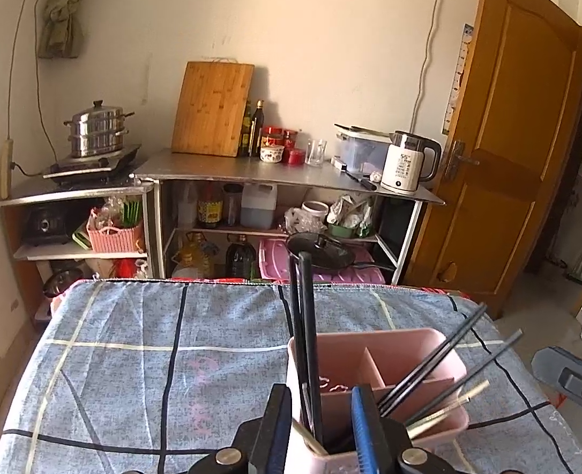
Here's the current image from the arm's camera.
I need to know: is the surface at x=261, y=382 nearer the camera than the pink holder @ x=446, y=432 is?
No.
Order the surface at x=517, y=214 and the surface at x=520, y=366 by distance to the camera: which is closest?
The surface at x=520, y=366.
How far off is the surface at x=265, y=320 from whoever took this picture? Round it.
~47 cm.
70 cm — is the surface at x=408, y=106 closer than that to the camera?
No.
Measure how far the surface at x=265, y=320 and the pink holder @ x=446, y=432 are from each other. Round it.
~31 cm.
Could you estimate how far the surface at x=92, y=233 is from the camera? Round it.
~111 cm.
